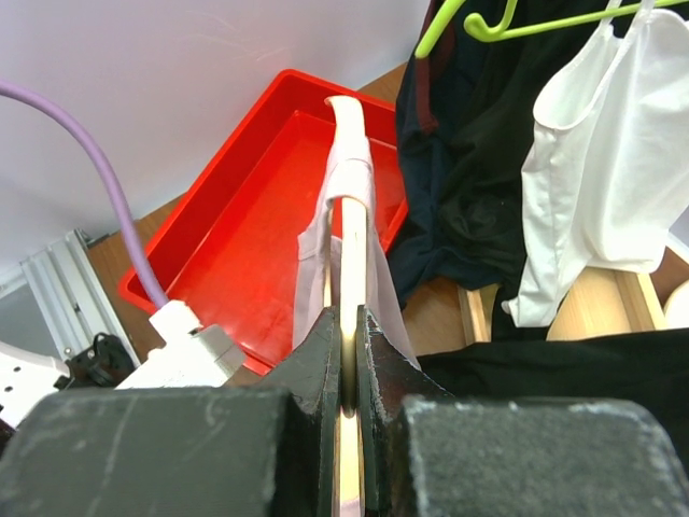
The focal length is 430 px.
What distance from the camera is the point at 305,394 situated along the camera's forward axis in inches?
2.95

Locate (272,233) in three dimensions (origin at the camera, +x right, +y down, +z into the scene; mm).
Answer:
(-123, -49, 650)

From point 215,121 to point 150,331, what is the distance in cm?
33.8

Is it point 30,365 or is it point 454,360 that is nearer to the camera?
point 30,365

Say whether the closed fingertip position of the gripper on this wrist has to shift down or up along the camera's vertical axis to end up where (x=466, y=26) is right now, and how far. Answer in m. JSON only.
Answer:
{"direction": "up", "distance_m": 0.168}

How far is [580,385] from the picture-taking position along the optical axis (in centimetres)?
43.7

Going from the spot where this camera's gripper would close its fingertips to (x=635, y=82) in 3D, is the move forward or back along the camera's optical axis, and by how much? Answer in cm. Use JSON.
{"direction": "forward", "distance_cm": 16.3}

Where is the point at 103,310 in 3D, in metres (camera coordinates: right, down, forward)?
(-0.365, 0.067, 0.616)

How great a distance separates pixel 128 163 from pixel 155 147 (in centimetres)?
4.6

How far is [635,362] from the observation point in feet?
1.33

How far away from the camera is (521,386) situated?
1.546 feet

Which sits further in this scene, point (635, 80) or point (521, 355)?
point (521, 355)

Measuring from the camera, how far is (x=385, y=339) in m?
0.11

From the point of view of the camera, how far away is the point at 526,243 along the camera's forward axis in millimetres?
438

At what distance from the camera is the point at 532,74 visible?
1.338 ft

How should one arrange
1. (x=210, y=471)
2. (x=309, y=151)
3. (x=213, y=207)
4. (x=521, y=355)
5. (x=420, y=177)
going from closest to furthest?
(x=210, y=471) → (x=521, y=355) → (x=420, y=177) → (x=213, y=207) → (x=309, y=151)

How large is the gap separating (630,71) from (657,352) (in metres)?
0.25

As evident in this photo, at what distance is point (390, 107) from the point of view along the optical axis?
64.2cm

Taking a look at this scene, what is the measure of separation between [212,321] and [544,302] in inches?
17.11

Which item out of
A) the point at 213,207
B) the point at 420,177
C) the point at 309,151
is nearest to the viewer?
the point at 420,177

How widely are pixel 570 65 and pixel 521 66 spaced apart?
0.367 ft

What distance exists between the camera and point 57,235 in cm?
65.9

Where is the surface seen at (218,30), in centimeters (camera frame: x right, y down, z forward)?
(-18.1, -31.5, 56.3)

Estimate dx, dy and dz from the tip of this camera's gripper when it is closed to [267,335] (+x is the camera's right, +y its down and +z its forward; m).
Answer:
(-0.116, 0.079, 0.435)

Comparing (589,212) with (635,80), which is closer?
(635,80)

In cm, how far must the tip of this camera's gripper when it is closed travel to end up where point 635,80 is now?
30.8

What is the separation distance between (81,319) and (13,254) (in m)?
0.16
